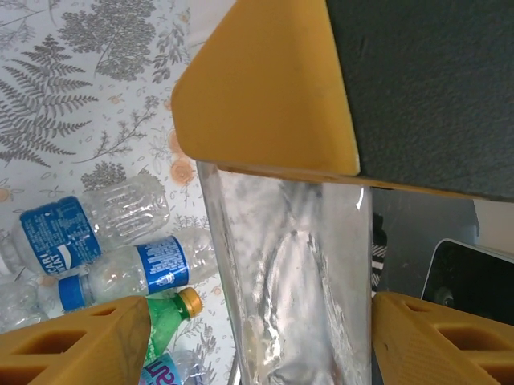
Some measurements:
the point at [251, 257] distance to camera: 8.0 centimeters
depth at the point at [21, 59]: 34.1 centimeters
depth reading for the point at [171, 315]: 30.8 centimeters
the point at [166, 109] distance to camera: 40.7 centimeters
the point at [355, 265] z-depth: 8.6 centimeters
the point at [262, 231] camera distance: 8.1 centimeters
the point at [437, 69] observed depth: 4.3 centimeters
